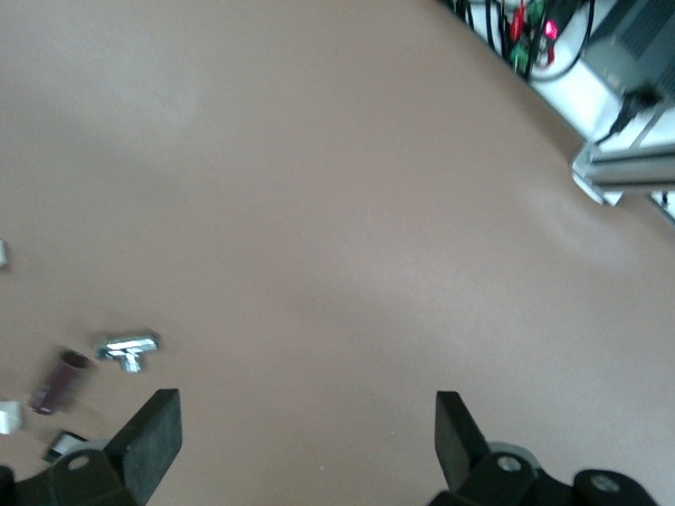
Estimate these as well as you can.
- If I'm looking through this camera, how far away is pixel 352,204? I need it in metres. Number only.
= 0.491
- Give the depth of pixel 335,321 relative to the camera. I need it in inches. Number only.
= 19.9
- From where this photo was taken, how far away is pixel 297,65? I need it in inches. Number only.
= 18.2
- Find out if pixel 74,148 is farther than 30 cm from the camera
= yes
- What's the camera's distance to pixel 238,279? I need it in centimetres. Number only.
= 48.0
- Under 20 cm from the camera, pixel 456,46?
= no
